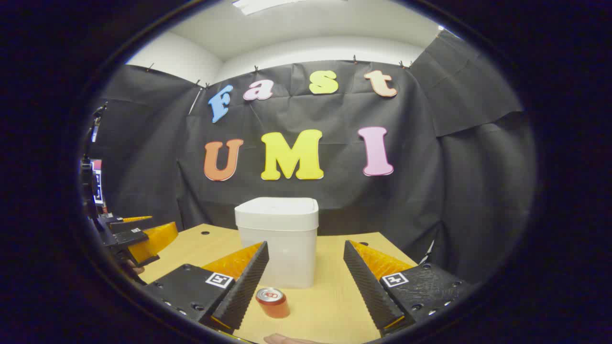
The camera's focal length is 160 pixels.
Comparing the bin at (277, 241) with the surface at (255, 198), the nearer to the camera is the bin at (277, 241).
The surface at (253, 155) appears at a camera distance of eight hundred seventy-one millimetres.
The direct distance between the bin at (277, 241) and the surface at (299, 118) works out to seven hundred seventy-nine millimetres.
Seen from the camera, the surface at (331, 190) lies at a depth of eight hundred millimetres.
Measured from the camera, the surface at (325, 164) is eight hundred fourteen millimetres away.
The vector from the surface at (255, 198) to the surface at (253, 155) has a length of two hundred ninety-two millimetres.
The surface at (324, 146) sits eight hundred eighteen millimetres from the camera.
